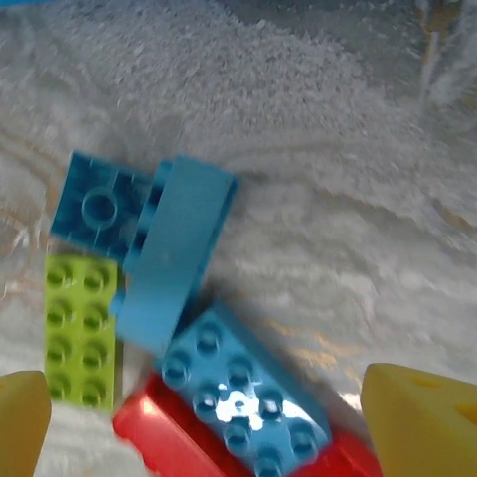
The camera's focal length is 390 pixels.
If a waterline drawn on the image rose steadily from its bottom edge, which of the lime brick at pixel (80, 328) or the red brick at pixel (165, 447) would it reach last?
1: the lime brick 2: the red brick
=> 1
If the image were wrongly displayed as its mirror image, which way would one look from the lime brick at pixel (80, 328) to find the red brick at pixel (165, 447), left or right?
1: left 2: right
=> 1
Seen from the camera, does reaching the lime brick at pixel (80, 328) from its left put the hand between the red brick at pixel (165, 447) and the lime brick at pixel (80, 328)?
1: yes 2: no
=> 2
